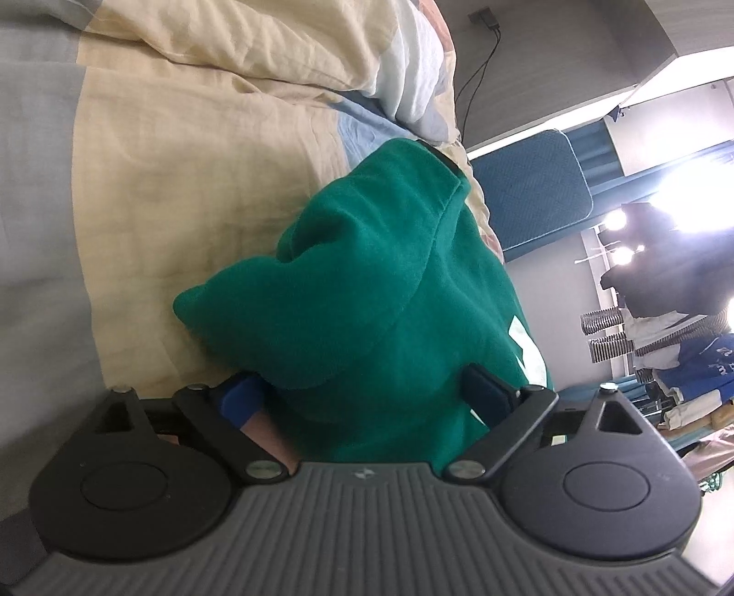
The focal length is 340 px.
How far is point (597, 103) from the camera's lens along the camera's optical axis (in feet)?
3.155

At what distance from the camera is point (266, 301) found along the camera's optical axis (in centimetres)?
11.1

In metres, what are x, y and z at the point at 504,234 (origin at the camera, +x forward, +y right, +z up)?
(1.229, 0.521, 0.220)

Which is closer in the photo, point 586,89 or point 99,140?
point 99,140

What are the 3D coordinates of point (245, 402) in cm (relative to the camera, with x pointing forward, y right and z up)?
(11.1, -4.2, -3.8)

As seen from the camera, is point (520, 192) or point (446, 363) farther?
point (520, 192)

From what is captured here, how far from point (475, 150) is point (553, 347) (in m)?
1.629

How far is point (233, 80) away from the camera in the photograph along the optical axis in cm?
19.2

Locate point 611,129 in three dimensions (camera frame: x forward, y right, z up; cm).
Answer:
(147.2, 142.6, 94.9)

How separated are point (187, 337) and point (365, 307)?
0.082 metres

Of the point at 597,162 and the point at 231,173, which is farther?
the point at 597,162

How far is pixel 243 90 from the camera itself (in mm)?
204

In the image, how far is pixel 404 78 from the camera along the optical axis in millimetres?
310

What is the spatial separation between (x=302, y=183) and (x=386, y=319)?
159mm

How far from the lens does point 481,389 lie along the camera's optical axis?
0.389 ft

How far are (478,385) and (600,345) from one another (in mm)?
1851

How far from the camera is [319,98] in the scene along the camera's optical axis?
0.287m

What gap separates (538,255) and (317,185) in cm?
211.2

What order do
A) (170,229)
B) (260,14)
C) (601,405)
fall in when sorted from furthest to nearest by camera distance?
(260,14)
(170,229)
(601,405)

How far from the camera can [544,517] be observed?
4.4cm

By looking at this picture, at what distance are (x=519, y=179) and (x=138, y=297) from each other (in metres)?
1.299

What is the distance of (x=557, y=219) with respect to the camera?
1.143 meters

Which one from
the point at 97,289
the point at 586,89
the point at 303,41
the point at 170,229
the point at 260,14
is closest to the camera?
the point at 97,289
